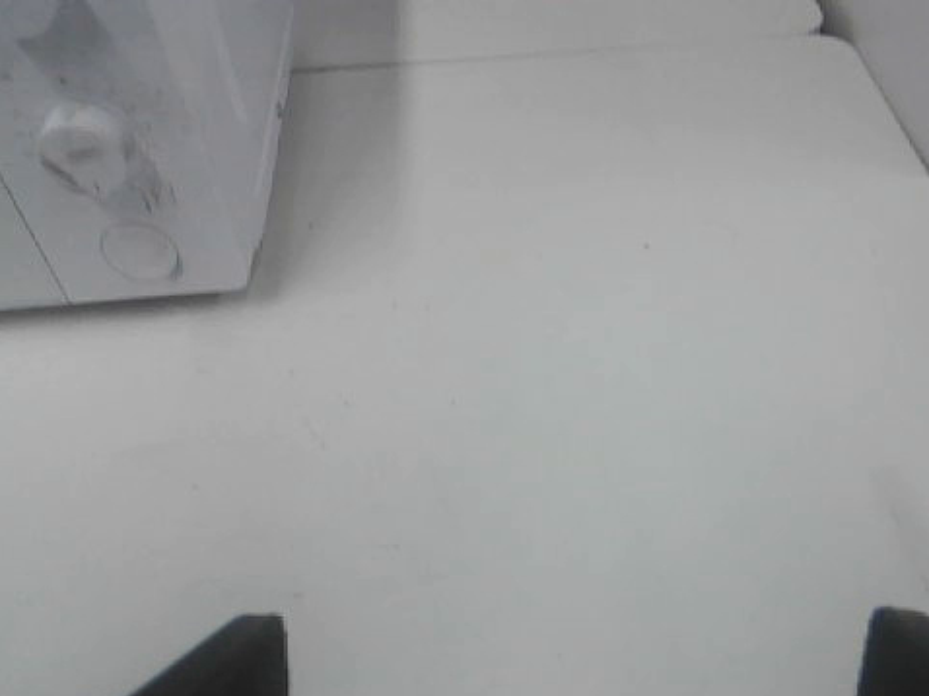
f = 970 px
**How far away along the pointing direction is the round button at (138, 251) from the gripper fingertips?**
approximately 38.8 cm

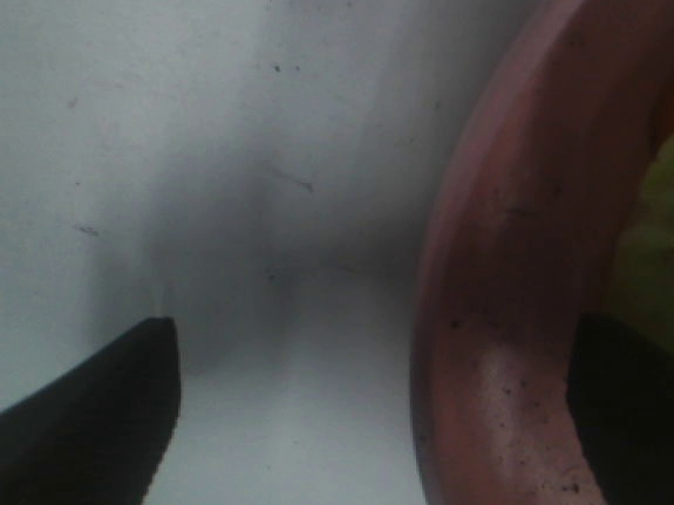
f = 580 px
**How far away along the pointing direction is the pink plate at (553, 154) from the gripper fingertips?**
approximately 1.1 cm

